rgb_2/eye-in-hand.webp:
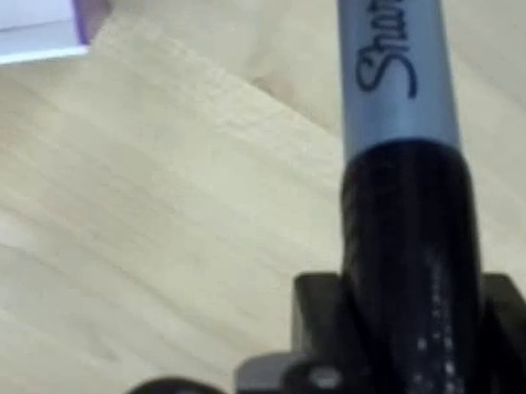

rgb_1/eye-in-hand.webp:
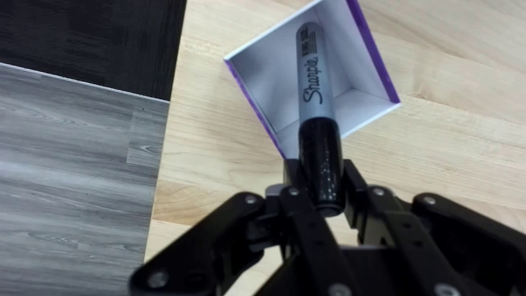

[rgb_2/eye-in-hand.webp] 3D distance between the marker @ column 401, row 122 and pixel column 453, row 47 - 19.1 cm
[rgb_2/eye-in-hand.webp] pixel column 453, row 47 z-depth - 34.9 cm
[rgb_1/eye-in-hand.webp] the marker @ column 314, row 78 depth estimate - 18.2 cm
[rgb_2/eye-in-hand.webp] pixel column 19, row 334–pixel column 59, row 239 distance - 4.2 cm
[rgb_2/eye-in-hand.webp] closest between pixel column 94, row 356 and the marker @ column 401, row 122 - the marker @ column 401, row 122
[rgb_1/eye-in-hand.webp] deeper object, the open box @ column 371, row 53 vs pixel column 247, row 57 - pixel column 247, row 57
